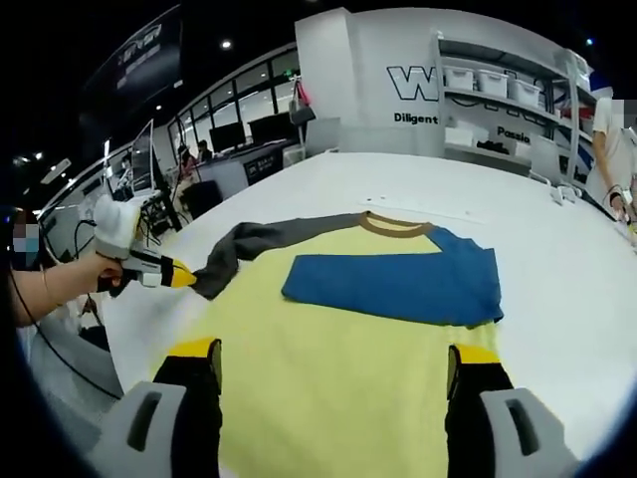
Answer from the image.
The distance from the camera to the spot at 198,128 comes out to three hundred ninety-four centimetres.
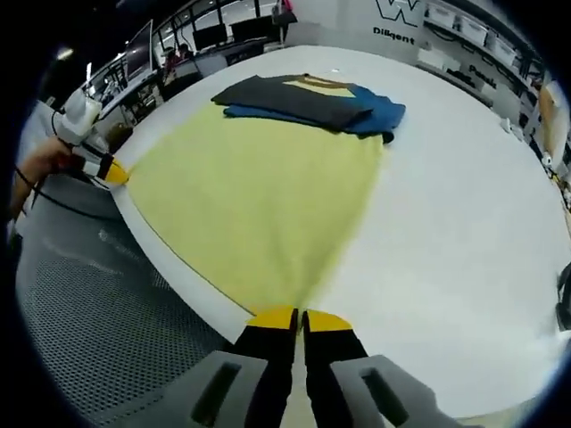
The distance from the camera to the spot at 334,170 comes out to nineteen centimetres.
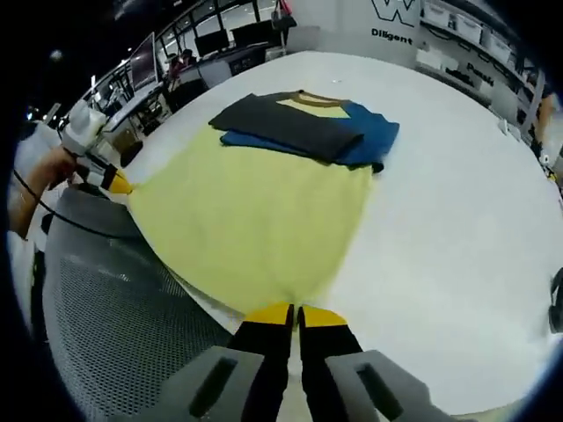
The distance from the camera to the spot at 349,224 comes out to nineteen centimetres.
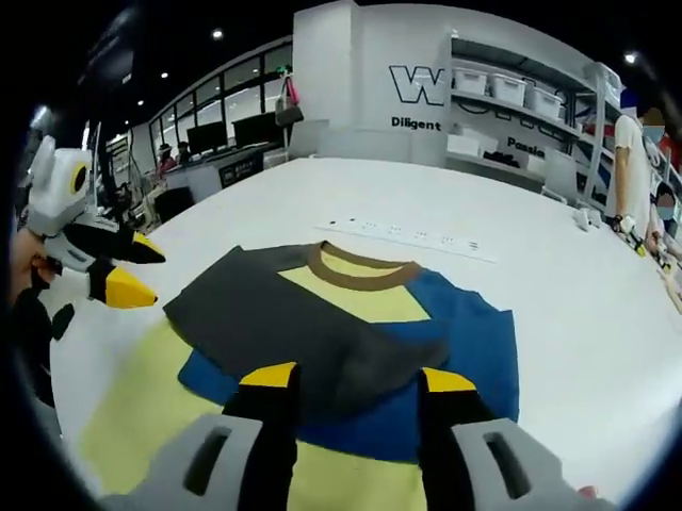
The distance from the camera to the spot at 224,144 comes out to two hundred twenty-four centimetres.
